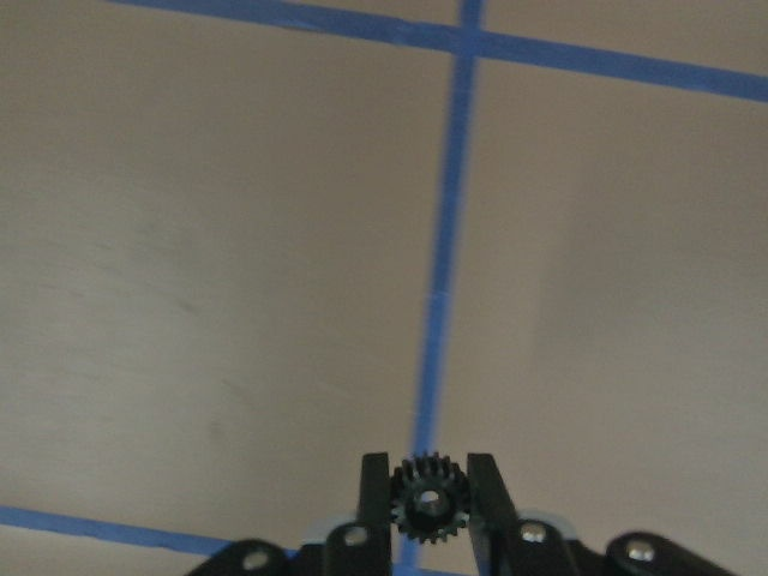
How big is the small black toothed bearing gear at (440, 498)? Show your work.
Actual span ≈ 1.8 cm
Edges: (391, 498), (468, 498)
Apparent span = 468 - 391 = 77 px
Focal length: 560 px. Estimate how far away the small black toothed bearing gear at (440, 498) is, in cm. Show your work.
Distance = focal length · actual span / apparent span = 560 · 1.8 / 77 = 13.1 cm
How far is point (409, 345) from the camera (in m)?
0.24
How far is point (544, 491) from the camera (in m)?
0.26
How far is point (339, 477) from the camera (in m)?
0.26
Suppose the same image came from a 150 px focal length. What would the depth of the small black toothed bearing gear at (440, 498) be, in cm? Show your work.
Distance = focal length · actual span / apparent span = 150 · 1.8 / 77 = 3.5 cm
